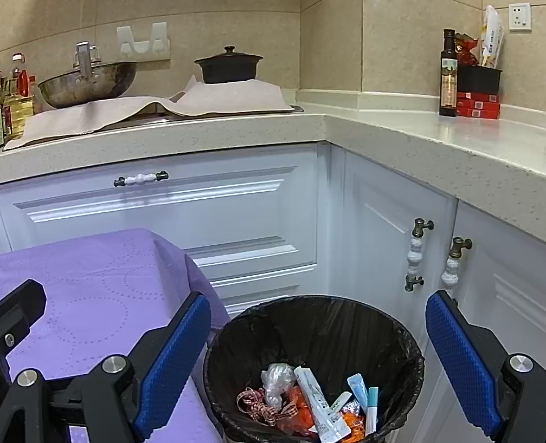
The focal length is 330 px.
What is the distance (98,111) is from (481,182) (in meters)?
0.78

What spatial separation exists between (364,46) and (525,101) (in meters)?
0.49

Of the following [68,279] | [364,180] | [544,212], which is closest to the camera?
[544,212]

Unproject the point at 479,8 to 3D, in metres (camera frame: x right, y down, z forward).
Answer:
(0.627, -0.677, 0.744)

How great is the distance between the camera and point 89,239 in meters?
0.56

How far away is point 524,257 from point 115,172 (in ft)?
2.33

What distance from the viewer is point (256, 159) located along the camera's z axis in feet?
2.32

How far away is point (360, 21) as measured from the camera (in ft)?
2.35

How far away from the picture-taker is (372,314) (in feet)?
1.52

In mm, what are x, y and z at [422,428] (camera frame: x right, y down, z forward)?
(273, 410, 512)

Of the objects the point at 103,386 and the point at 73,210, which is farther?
the point at 73,210

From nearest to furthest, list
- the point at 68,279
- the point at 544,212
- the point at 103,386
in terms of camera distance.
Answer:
the point at 103,386, the point at 544,212, the point at 68,279

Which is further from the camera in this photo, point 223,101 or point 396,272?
point 223,101

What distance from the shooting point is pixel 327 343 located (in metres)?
0.50

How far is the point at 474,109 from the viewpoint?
0.76 m

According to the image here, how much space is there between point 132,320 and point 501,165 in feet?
1.42

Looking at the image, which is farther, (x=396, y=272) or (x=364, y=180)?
(x=364, y=180)

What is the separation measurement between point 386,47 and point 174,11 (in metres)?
0.77

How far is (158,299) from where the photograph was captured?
1.299 feet

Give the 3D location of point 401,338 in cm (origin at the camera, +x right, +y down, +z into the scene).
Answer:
(16.8, 16.0, 40.5)

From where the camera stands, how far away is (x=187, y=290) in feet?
2.06

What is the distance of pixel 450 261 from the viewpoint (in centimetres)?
37.0

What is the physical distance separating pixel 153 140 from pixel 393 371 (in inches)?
23.19
